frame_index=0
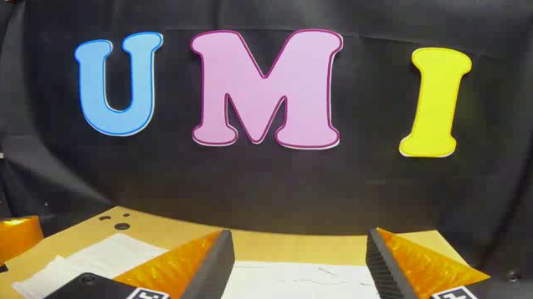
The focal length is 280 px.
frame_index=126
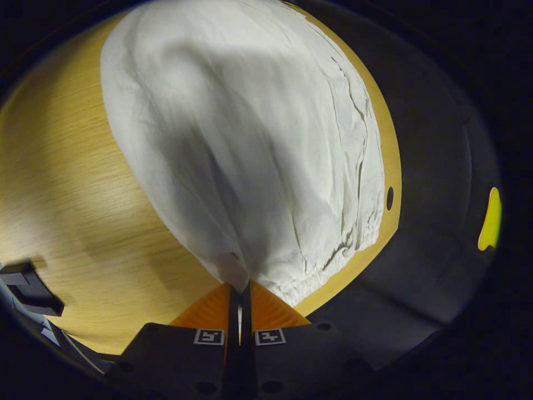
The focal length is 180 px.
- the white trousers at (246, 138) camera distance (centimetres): 12.4
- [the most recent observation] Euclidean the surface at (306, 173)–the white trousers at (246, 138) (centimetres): 6.6
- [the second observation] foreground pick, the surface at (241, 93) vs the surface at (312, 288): surface at (241, 93)
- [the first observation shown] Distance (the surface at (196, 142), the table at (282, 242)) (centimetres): 37.6
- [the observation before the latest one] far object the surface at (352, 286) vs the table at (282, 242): table at (282, 242)
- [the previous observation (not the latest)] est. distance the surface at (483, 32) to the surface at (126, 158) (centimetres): 107.5
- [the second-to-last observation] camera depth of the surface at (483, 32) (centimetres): 46.7
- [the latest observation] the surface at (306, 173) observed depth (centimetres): 15.9
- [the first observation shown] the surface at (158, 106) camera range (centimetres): 64.0
